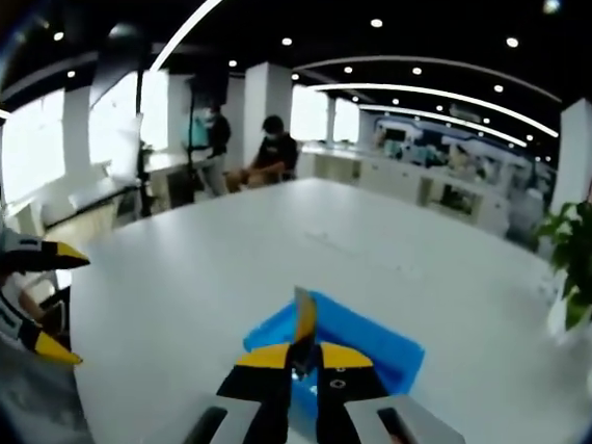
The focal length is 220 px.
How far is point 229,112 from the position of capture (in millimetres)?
3820

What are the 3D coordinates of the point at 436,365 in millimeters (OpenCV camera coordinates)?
(191, 192, 206)

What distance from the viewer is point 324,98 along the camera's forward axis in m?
4.849

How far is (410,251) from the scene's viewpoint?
0.497 m

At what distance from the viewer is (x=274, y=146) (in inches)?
82.69

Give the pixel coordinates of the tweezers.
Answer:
[305, 318]

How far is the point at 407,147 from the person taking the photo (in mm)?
4339

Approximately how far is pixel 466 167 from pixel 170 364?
16.572ft

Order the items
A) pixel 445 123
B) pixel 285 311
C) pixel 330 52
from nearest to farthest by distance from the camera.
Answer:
pixel 285 311
pixel 330 52
pixel 445 123

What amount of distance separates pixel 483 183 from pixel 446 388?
14.246 feet

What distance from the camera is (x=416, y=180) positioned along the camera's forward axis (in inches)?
83.10

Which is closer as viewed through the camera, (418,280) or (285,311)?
(285,311)

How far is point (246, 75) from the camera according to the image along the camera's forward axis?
3.252m

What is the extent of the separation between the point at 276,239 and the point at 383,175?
218.8 centimetres

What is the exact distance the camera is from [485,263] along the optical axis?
0.442 meters

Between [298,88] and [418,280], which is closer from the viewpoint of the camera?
[418,280]

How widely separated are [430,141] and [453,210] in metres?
1.966

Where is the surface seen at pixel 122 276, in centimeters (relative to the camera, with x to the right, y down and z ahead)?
(-36.2, 10.5, 34.1)
